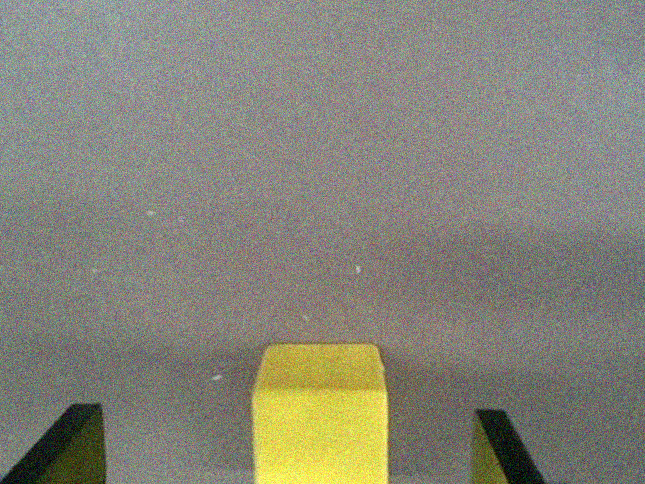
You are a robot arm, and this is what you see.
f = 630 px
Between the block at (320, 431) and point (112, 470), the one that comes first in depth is the block at (320, 431).
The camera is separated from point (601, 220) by 27 cm.
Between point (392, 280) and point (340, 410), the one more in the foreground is point (340, 410).
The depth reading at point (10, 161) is 27 cm.
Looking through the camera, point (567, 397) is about 28 cm away.
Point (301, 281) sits 27 cm from the camera.
